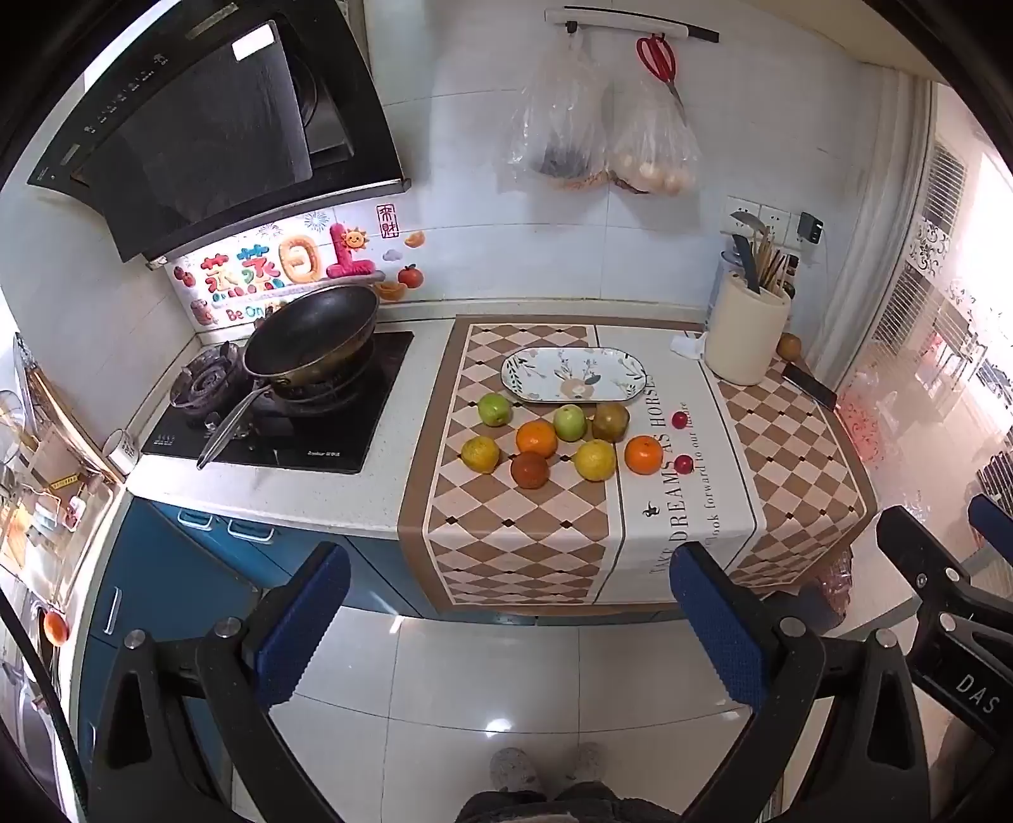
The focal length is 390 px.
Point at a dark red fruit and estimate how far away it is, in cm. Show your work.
Position in the image: (528, 470)
Edges: (518, 456), (542, 486)
Size in pixels = sqrt((542 - 518)**2 + (486 - 456)**2) = 38 px
Physical size ~ 5.8 cm
Depth = focal length * physical size / size in pixels = 390 * 5.8 / 38 = 59.5 cm
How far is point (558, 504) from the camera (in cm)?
56.9
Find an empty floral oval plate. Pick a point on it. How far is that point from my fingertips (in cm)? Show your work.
Where the fingertips would meet: at (508, 531), depth ~ 13.1 cm
Empty floral oval plate: at (573, 374), depth ~ 75.3 cm
Ahead = object depth - fingertip depth = 75.3 - 13.1 = 62.2 cm
Right of the fingertips ~ 12.5 cm
Down from the fingertips ~ -14.4 cm
Straight-line distance = sqrt(ahead**2 + right**2 + down**2) = sqrt(62.2**2 + 12.5**2 + (-14.4)**2) = 65.1 cm
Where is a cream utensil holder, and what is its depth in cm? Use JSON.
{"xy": [748, 335], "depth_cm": 64.6}
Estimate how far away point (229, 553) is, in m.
0.819
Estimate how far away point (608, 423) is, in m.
0.614
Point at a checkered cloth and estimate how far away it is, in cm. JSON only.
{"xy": [525, 525], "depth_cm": 54.9}
